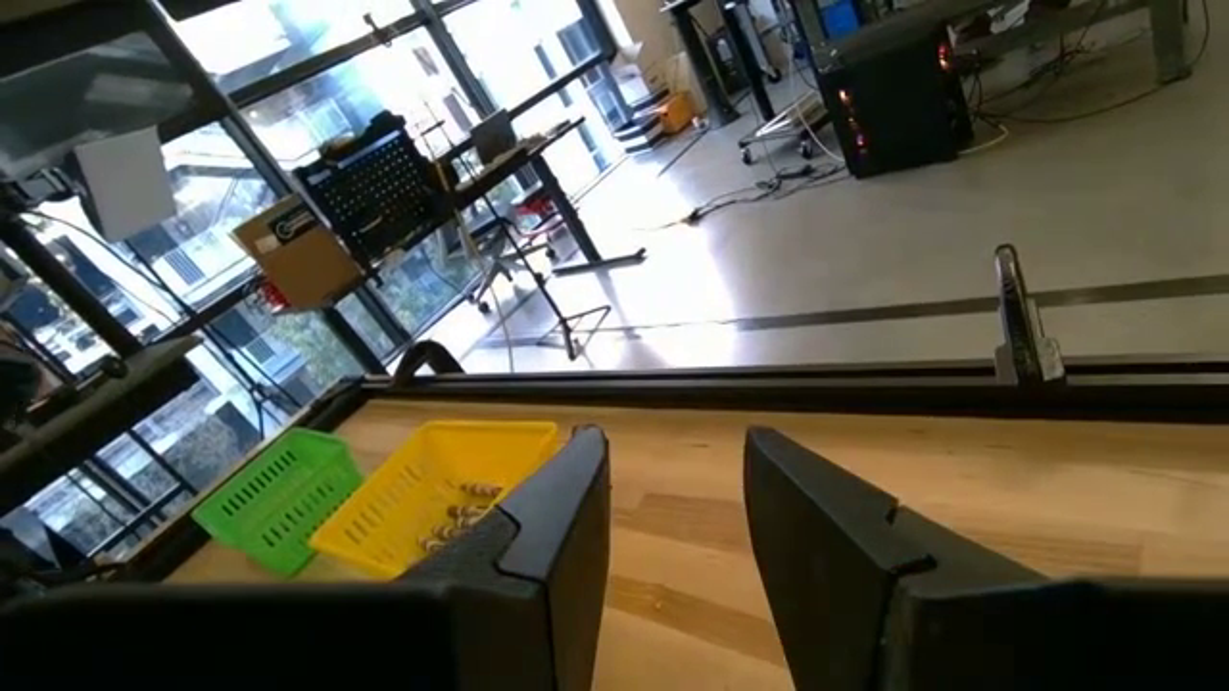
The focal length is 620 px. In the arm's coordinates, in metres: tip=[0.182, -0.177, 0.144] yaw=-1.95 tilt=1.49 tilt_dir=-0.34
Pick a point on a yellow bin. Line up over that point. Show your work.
Yellow bin: pixel (457, 452)
Where the gripper would land: below the image
Offset right in the image ≈ -0.210 m
Offset up in the image ≈ 0.282 m
Image right, in the arm's axes = (cos(yaw), sin(yaw)) = (cos(-1.95), sin(-1.95)) = (-0.370, -0.929)
Image up, in the arm's axes = (-sin(yaw), cos(yaw)) = (0.929, -0.370)
Move = offset right * image right + offset up * image up = -0.210 * (-0.370, -0.929) + 0.282 * (0.929, -0.370) = (0.340, 0.091) m
Goal = tip + move = (0.182, -0.177) + (0.340, 0.091) = (0.522, -0.086) m
Distance to move = sqrt(0.340^2 + 0.091^2) = 0.352 m
Lined up before moving (within 0.02 m)? 0.352 >= 0.02, so no
